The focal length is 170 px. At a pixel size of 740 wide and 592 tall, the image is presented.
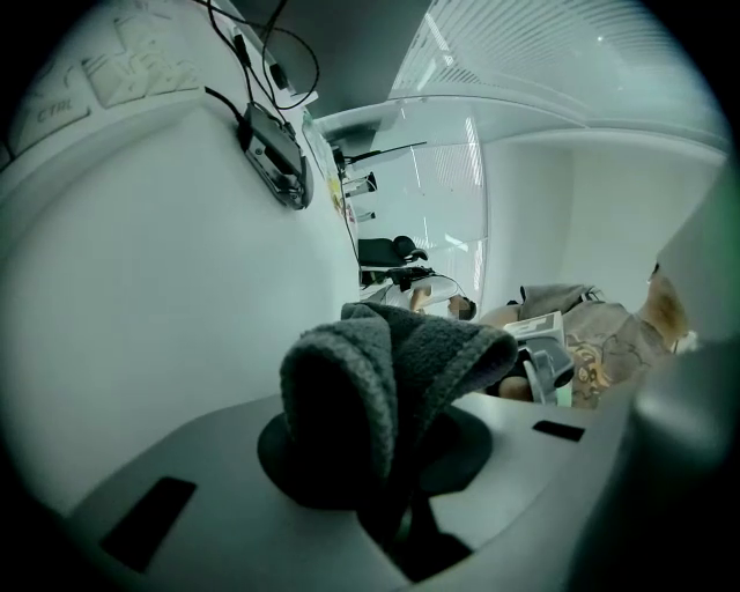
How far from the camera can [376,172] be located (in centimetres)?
158.9

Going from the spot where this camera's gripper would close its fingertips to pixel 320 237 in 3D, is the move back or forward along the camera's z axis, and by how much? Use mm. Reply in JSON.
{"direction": "forward", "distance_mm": 171}

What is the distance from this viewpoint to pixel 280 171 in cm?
12.5

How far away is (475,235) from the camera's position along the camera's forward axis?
1.89 m

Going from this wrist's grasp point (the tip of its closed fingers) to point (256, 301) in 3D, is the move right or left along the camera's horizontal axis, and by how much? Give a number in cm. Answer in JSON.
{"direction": "left", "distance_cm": 8.0}

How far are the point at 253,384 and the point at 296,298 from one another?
90 millimetres

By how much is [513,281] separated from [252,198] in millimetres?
2875

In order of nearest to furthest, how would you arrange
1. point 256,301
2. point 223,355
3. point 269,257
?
point 223,355, point 256,301, point 269,257

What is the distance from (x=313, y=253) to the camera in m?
0.23

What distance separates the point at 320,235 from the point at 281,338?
0.21 meters

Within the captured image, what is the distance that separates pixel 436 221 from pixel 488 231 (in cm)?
67.2

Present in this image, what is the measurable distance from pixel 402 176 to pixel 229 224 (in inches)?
77.43

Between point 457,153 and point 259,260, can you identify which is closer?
point 259,260

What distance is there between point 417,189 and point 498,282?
65.47 inches

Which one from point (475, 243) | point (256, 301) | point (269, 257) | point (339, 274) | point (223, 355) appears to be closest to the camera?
point (223, 355)

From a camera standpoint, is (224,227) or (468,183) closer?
(224,227)

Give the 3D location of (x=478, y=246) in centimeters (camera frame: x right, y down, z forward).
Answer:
(138.7, -58.4, 196.4)

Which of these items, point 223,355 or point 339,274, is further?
point 339,274

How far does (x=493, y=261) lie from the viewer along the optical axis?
1968 mm

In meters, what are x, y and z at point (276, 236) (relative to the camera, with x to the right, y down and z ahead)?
(-0.082, -0.051, 0.142)

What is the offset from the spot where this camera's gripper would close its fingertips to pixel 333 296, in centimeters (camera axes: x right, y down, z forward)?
(-6.4, -4.8, 16.9)

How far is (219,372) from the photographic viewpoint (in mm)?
61

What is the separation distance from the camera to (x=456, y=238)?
6.341ft

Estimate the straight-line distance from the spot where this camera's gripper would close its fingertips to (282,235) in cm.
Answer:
14.8

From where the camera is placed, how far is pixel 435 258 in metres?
2.07

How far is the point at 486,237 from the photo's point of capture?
1.89m

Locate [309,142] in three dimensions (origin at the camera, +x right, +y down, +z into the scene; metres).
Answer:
(-0.139, -0.355, 0.326)
